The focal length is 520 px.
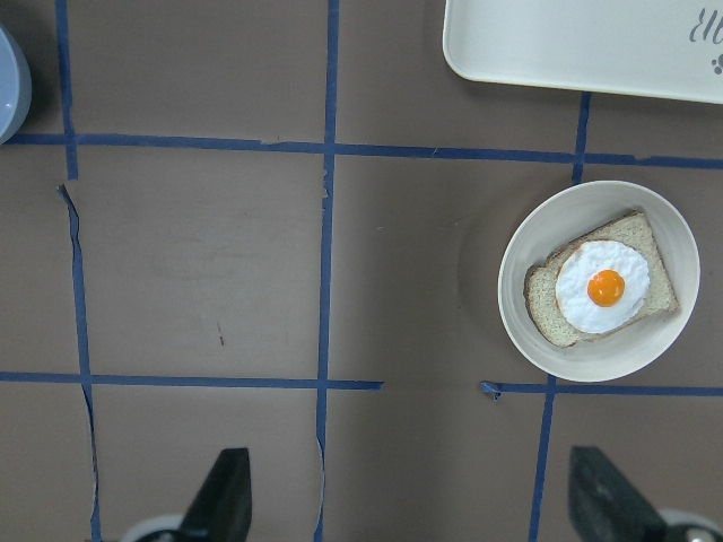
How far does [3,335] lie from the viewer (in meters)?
0.518

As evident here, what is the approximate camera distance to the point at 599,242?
0.498 metres

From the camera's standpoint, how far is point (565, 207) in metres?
0.499

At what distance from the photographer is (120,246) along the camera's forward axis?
505mm

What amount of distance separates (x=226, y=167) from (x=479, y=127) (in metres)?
0.242

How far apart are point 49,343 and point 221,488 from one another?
1.603 feet

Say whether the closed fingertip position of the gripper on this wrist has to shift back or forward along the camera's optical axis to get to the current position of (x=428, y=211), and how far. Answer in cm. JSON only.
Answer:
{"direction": "forward", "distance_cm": 34.9}

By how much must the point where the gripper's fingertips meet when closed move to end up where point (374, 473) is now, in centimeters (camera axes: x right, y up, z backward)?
(-0.2, -15.8, -40.3)

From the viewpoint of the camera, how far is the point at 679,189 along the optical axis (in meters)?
0.515

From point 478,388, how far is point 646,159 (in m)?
0.281

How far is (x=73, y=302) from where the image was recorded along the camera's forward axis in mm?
514

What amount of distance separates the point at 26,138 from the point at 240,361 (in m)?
0.288

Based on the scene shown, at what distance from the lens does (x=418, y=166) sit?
0.500m

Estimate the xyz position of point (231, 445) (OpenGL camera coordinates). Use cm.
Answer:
(-14.0, -18.1, -55.1)

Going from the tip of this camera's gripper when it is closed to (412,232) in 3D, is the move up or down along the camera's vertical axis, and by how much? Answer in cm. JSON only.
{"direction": "up", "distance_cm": 9.8}

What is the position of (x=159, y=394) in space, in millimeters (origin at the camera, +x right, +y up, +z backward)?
(-210, -125, -537)

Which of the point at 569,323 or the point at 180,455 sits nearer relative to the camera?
the point at 569,323

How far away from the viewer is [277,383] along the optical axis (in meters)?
0.539

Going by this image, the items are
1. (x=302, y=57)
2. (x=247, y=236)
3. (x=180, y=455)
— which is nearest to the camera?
(x=302, y=57)

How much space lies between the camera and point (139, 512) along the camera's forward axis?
56.3 cm

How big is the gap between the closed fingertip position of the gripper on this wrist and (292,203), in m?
0.374

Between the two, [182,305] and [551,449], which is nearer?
[182,305]

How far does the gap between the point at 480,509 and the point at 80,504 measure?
0.432 meters

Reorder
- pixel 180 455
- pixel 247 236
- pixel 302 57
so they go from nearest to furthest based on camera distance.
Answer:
1. pixel 302 57
2. pixel 247 236
3. pixel 180 455

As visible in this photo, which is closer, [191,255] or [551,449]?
[191,255]

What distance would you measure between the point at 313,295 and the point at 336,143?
149 mm

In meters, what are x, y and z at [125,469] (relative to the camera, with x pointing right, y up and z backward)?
(-0.252, -0.207, -0.552)
